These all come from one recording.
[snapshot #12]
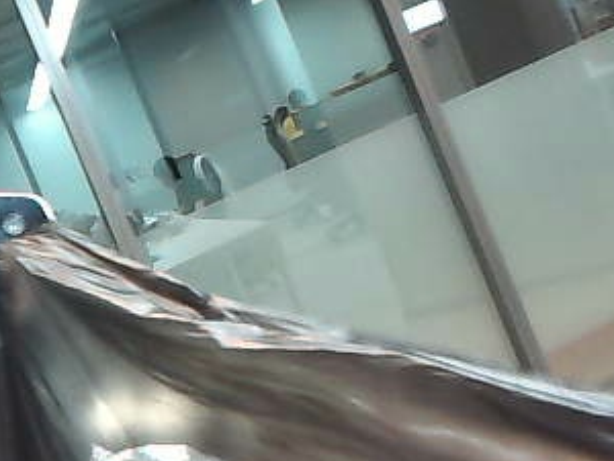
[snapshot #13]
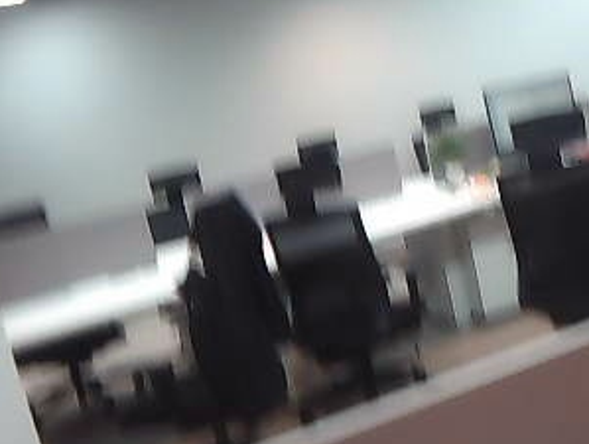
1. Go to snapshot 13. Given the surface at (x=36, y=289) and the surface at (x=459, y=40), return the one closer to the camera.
surface at (x=36, y=289)
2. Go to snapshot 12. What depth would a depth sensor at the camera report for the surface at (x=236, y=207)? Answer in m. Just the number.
2.9
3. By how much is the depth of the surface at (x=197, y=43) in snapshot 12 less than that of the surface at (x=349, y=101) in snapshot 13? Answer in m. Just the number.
2.5
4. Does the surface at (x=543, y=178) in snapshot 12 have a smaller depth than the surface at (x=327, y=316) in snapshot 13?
yep
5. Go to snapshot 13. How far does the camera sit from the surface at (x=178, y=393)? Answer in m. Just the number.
3.3
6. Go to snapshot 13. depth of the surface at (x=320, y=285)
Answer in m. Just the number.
3.8
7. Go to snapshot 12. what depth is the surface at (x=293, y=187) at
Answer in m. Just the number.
3.0
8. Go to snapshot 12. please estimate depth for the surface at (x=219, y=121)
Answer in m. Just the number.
3.1
